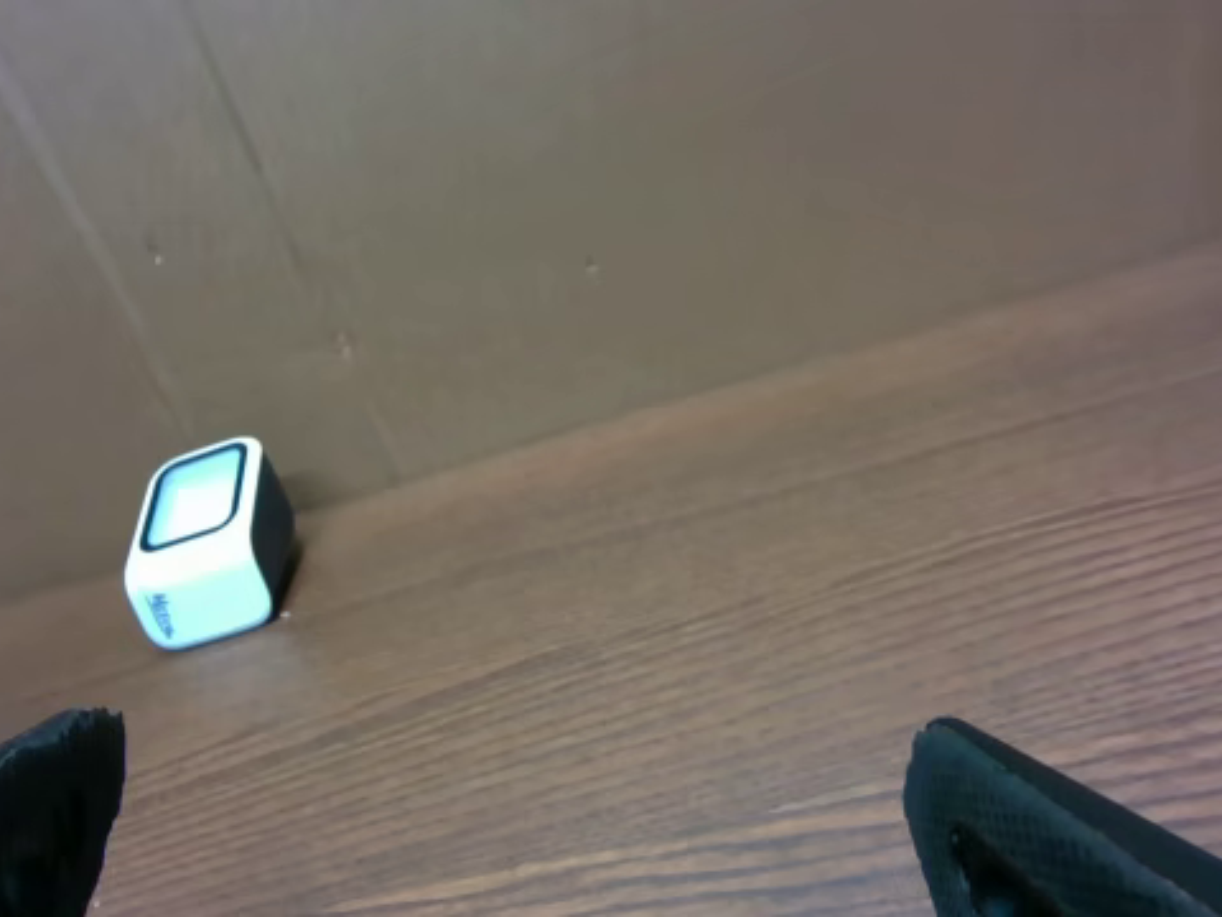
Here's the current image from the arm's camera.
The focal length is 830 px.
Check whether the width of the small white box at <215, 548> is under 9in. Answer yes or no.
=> yes
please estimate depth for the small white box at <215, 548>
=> 20.1in
